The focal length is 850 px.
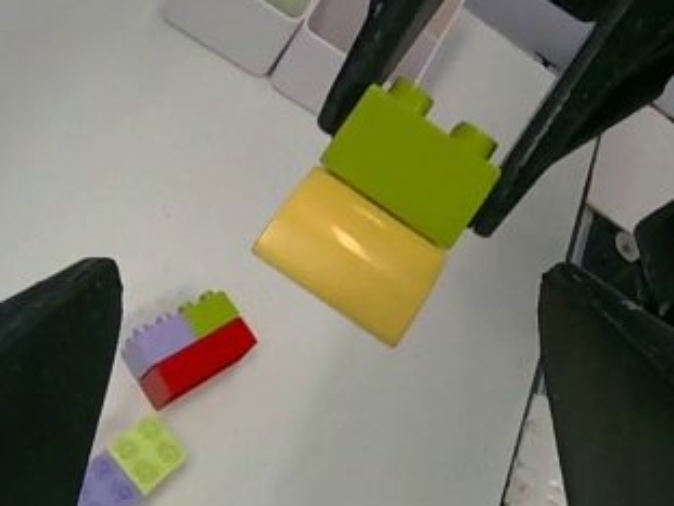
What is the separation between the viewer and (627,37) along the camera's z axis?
15.7cm

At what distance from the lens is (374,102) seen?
0.523 ft

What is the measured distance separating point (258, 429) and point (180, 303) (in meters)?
0.09

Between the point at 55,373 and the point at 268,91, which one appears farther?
the point at 268,91

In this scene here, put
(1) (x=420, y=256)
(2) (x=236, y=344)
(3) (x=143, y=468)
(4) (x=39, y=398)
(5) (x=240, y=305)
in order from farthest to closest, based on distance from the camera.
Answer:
1. (5) (x=240, y=305)
2. (2) (x=236, y=344)
3. (3) (x=143, y=468)
4. (1) (x=420, y=256)
5. (4) (x=39, y=398)

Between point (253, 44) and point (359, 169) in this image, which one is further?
point (253, 44)

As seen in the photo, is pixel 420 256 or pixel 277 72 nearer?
pixel 420 256

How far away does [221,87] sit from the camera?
0.62 metres

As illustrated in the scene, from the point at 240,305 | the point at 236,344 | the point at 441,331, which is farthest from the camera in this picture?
the point at 441,331

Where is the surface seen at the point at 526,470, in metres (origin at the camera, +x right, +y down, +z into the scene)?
(0.130, 0.149, 0.593)

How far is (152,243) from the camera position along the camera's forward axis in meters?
0.54

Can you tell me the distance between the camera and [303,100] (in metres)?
0.65

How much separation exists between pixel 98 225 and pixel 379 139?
40.2cm

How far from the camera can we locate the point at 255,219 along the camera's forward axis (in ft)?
1.92

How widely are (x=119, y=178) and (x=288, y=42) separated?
161 mm

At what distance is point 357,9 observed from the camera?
61.8 centimetres

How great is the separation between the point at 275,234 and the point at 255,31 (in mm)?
484

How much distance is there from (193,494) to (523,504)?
0.23 m

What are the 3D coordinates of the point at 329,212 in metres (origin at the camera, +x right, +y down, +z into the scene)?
(-0.001, -0.007, 0.154)

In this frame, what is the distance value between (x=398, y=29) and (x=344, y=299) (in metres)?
0.06

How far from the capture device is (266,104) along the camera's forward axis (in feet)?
2.09

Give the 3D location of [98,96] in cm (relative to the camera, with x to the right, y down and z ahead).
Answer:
(-16.3, -10.7, 57.2)

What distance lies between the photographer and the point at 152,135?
57.8cm
